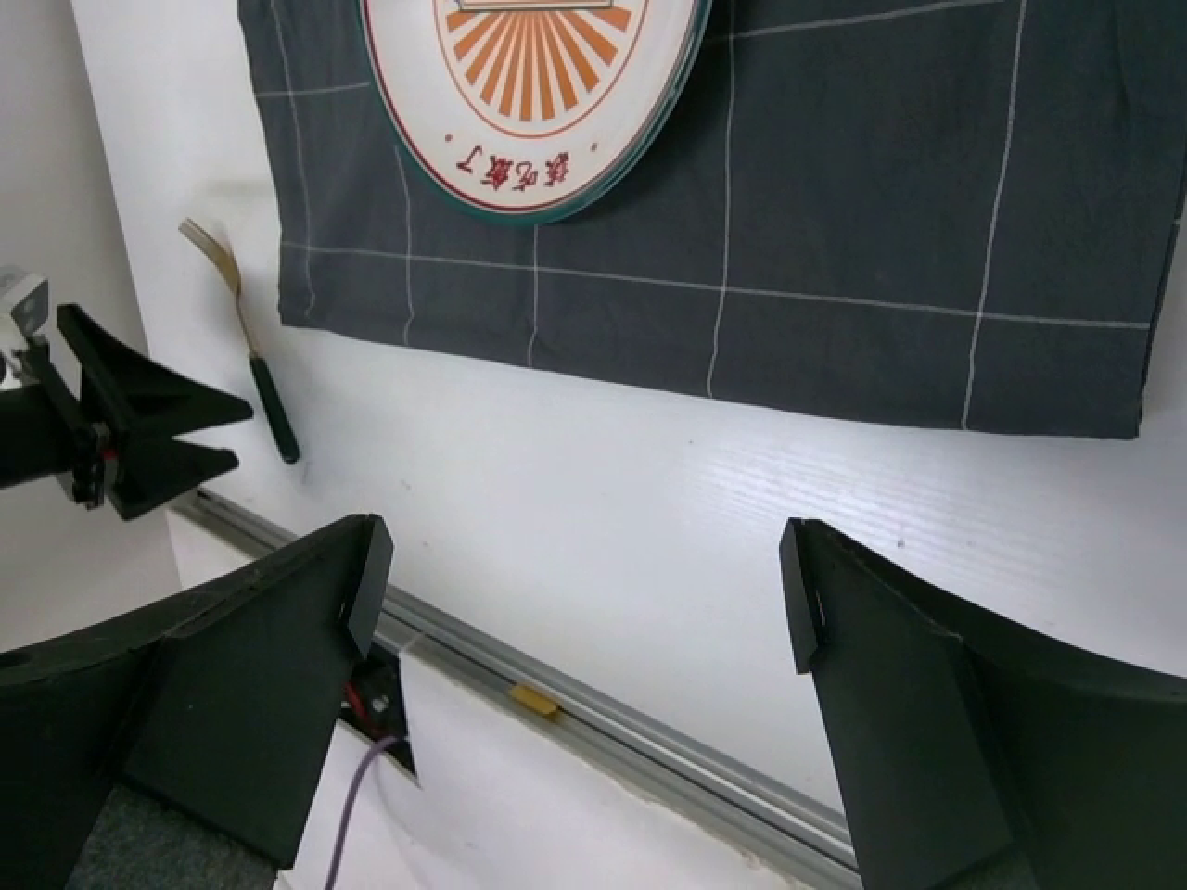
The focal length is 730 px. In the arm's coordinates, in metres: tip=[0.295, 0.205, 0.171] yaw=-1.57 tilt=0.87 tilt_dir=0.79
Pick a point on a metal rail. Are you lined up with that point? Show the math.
Metal rail: at (612, 725)
Going straight down, the gripper lands at: (864, 398)
Error right in the image: about -0.126 m
Error up in the image: about -0.214 m
Image right, in the arm's axes = (cos(yaw), sin(yaw)) = (cos(-1.57), sin(-1.57)) = (0.001, -1.000)
Image up, in the arm's axes = (-sin(yaw), cos(yaw)) = (1.000, 0.001)
Move = error right * image right + error up * image up = -0.126 * (0.001, -1.000) + (-0.214) * (1.000, 0.001) = (-0.214, 0.126) m
Target = tip + move = (0.295, 0.205) + (-0.214, 0.126) = (0.081, 0.331) m
Length of the move = sqrt((-0.214)^2 + 0.126^2) = 0.248 m
Lined up (within 0.02 m)? 0.248 >= 0.02, so no
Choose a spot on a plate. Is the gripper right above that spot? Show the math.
Plate: at (540, 95)
Going straight down, the gripper lands at: (864, 398)
Error right in the image: about -0.151 m
Error up in the image: about 0.110 m
Image right, in the arm's axes = (cos(yaw), sin(yaw)) = (cos(-1.57), sin(-1.57)) = (0.001, -1.000)
Image up, in the arm's axes = (-sin(yaw), cos(yaw)) = (1.000, 0.001)
Move = error right * image right + error up * image up = -0.151 * (0.001, -1.000) + 0.110 * (1.000, 0.001) = (0.110, 0.151) m
Target = tip + move = (0.295, 0.205) + (0.110, 0.151) = (0.405, 0.356) m
Length of the move = sqrt(0.110^2 + 0.151^2) = 0.187 m
Lined up (within 0.02 m)? 0.187 >= 0.02, so no
